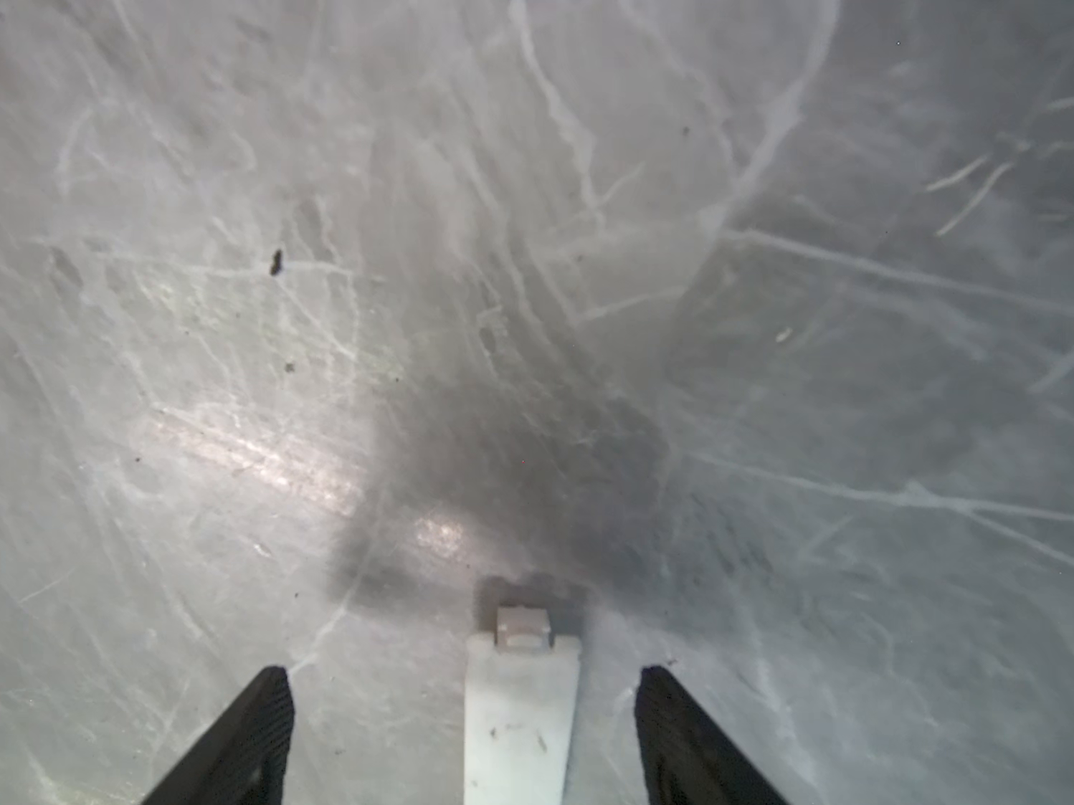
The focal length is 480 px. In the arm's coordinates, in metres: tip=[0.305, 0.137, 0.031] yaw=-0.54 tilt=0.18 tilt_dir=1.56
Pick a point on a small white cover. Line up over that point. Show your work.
Small white cover: at (518, 733)
Going straight down, the gripper lands at: (469, 655)
Offset right in the image ≈ 0.010 m
Offset up in the image ≈ -0.023 m
Image right, in the arm's axes = (cos(yaw), sin(yaw)) = (cos(-0.54), sin(-0.54)) = (0.858, -0.514)
Image up, in the arm's axes = (-sin(yaw), cos(yaw)) = (0.514, 0.858)
Move = offset right × image right + offset up × image up = 0.010 × (0.858, -0.514) + (-0.023) × (0.514, 0.858) = (-0.003, -0.025) m
Goal = tip + move = (0.305, 0.137) + (-0.003, -0.025) = (0.302, 0.112) m
Distance to move = √((-0.003)² + (-0.025)²) = 0.025 m
Lined up before moving (within 0.02 m)? 0.025 ≥ 0.02, so no
